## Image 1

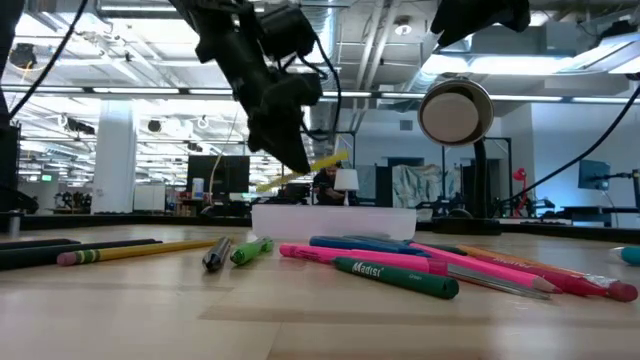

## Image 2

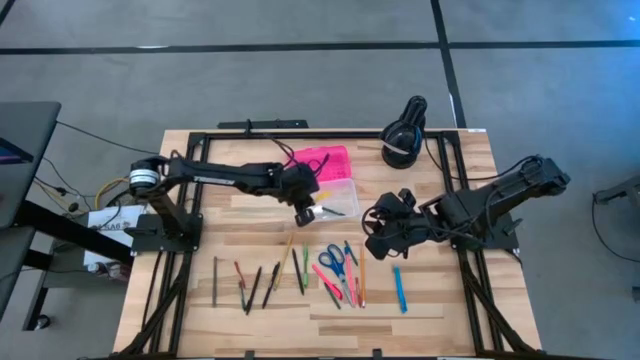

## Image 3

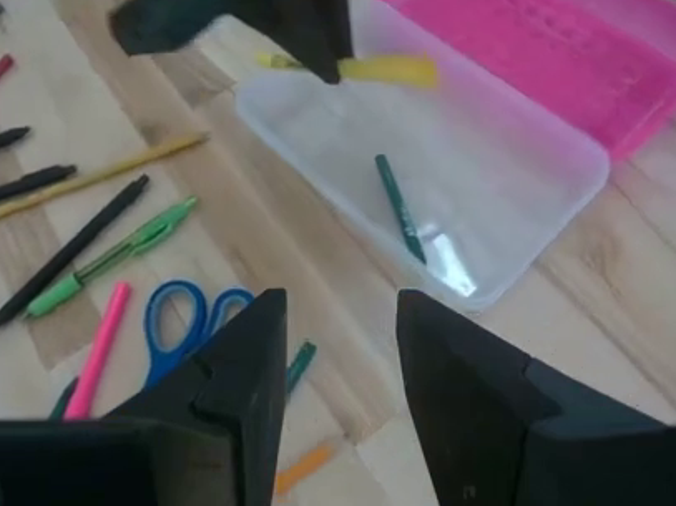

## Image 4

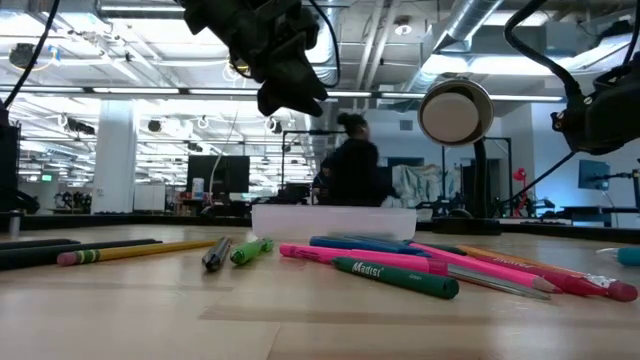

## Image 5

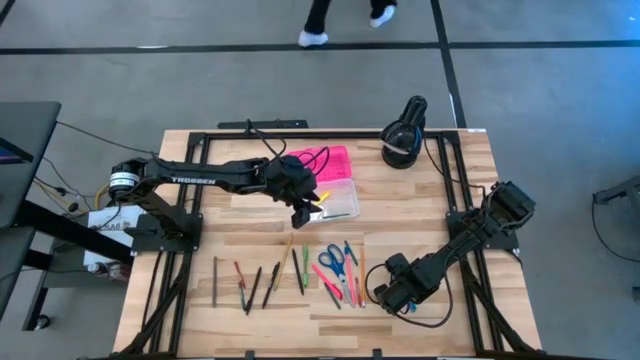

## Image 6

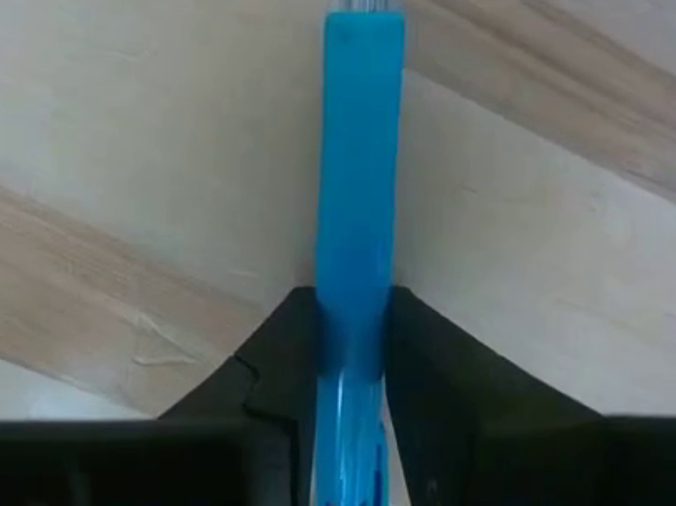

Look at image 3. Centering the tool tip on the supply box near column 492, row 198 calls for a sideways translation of 12.0 centimeters right.
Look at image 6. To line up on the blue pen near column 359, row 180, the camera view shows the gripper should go up.
